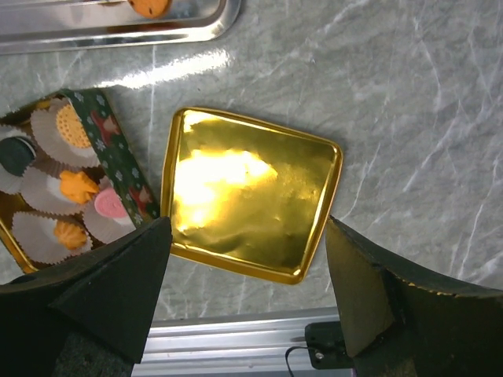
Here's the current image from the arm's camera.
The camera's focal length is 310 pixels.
[request] how far is the gold lid off the gripper centerline, left or right? [millimeters] Return JSON. Count right as positive.
[reply] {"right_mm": -10}
[request] How far should the end effector advance along its axis to be level with the gold lid? [millimeters] Return JSON.
[reply] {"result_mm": 128}
